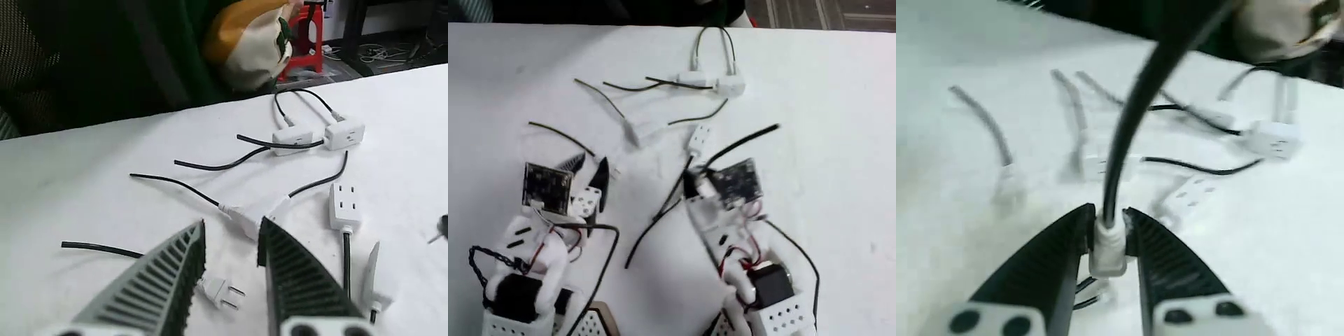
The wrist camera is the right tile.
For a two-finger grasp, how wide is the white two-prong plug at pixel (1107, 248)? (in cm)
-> 1.2cm
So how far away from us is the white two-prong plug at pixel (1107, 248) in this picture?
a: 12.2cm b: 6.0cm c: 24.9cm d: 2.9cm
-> a
